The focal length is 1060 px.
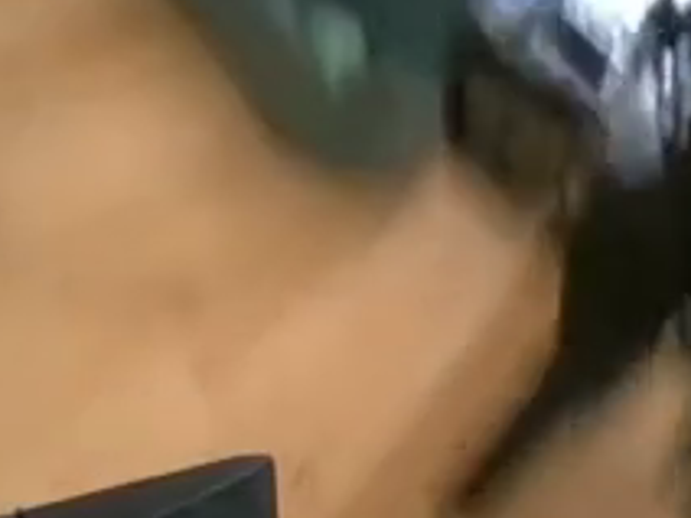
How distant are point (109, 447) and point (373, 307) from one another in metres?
0.17

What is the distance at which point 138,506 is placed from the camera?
0.09 metres

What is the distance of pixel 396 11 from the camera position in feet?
2.13

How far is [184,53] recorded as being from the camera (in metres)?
0.56

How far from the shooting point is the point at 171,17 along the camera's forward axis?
574mm

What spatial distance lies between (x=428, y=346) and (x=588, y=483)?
0.11 metres

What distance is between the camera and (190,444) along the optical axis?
397 mm

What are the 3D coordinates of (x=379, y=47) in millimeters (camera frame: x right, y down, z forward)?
(23, -129, 658)

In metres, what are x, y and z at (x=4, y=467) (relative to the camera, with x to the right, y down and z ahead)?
(-0.110, 0.068, 0.347)

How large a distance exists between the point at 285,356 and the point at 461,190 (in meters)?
0.22

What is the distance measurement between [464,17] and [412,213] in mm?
124

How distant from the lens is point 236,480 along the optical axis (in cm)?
9.7

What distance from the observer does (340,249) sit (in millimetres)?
528

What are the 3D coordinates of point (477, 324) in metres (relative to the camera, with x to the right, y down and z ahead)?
(0.071, 0.035, 0.558)

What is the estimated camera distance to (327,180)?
0.56 m

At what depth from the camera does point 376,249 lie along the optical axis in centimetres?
54.7
